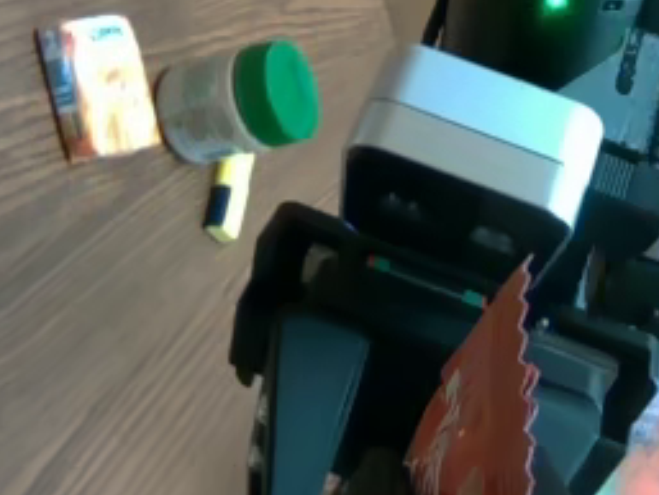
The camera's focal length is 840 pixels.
Input: Depth check: which is nearer the camera, point <291, 193> or point <165, 493>?
Output: point <165, 493>
Input: How far apart are point <165, 493> and point <150, 157> in real space, point to point? Measure in mm.
Output: 199 mm
Input: Please tell me the depth of point <219, 44> as seen from the camera. Measure in mm.
Output: 616 mm
Input: Need depth of point <206, 16> from the camera. Measure in mm.
Output: 608 mm
Input: Could you work out the distance between point <219, 44> and point <157, 416>? Measure in mm.
Output: 270 mm
Input: Point <206, 16> is how far from point <291, 193>? Measure in mm.
Output: 152 mm
Input: Quick one: depth of point <214, 265>? Measure in mm.
Output: 573 mm
